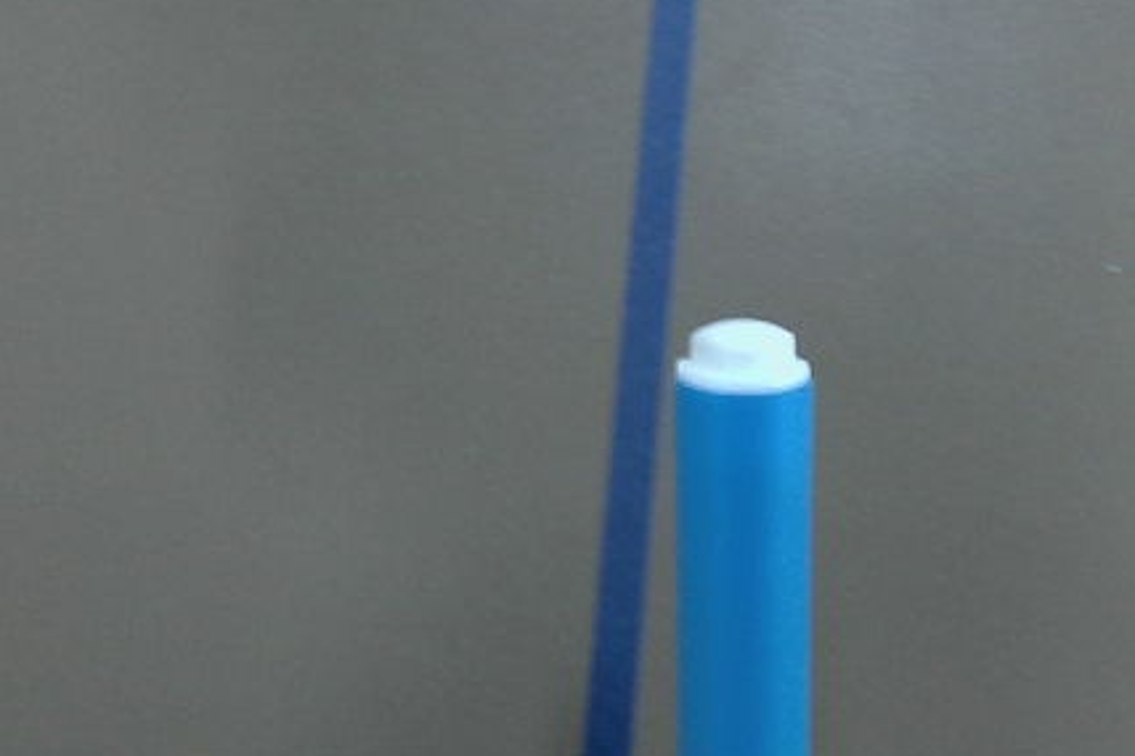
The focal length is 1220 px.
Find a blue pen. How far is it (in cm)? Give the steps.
Location: (743, 380)
Edge pixels: (680, 595), (810, 595)
Size in pixels = 810 - 680 = 130 px
Physical size ≈ 1.8 cm
Distance = focal length · physical size / size in pixels = 1220 · 1.8 / 130 = 16.9 cm
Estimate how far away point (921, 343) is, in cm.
26.5
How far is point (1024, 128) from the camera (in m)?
0.28
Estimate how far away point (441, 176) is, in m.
0.28
